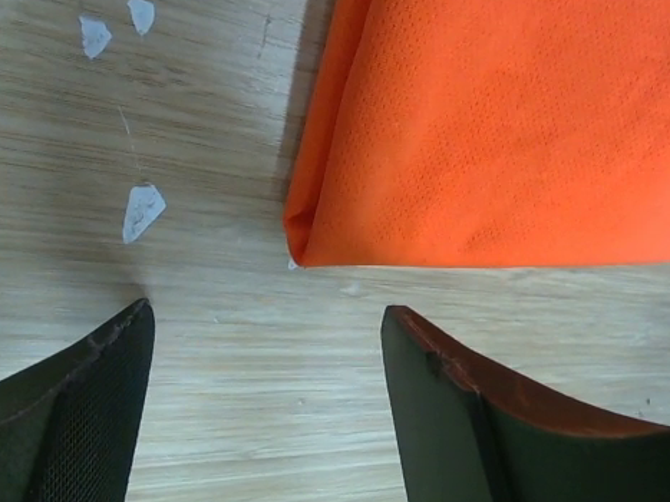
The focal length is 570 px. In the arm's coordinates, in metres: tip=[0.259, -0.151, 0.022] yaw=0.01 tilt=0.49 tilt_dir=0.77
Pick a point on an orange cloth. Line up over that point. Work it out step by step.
Orange cloth: at (527, 102)
Going straight down, the gripper lands at: (254, 286)
Offset right in the image ≈ 0.073 m
Offset up in the image ≈ 0.048 m
Image right, in the arm's axes = (cos(yaw), sin(yaw)) = (cos(0.01), sin(0.01)) = (1.000, 0.010)
Image up, in the arm's axes = (-sin(yaw), cos(yaw)) = (-0.010, 1.000)
Move = offset right × image right + offset up × image up = 0.073 × (1.000, 0.010) + 0.048 × (-0.010, 1.000) = (0.073, 0.049) m
Goal = tip + move = (0.259, -0.151) + (0.073, 0.049) = (0.332, -0.102) m
Length of the move = √(0.073² + 0.049²) = 0.088 m
Lined up to begin with (within 0.02 m)? 0.088 ≥ 0.02, so no
